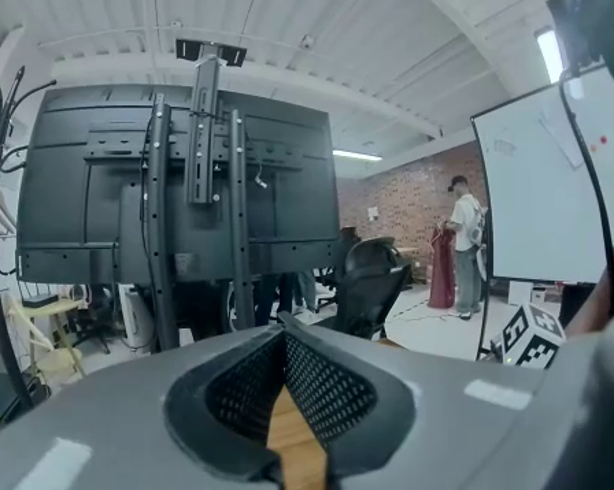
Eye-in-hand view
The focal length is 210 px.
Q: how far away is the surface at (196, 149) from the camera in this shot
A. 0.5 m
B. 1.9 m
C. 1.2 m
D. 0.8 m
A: A. 0.5 m
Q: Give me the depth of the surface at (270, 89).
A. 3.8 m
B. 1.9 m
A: B. 1.9 m
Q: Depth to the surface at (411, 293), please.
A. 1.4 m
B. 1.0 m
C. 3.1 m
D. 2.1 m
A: C. 3.1 m
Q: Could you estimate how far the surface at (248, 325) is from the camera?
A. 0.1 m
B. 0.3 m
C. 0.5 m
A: C. 0.5 m
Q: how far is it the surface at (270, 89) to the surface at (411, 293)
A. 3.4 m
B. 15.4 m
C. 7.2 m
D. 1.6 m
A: A. 3.4 m
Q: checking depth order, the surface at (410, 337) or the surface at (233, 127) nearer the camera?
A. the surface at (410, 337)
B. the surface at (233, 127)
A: B. the surface at (233, 127)
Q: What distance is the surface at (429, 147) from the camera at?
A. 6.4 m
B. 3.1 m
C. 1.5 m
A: B. 3.1 m
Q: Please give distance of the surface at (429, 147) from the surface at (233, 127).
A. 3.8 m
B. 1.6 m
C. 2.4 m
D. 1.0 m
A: A. 3.8 m
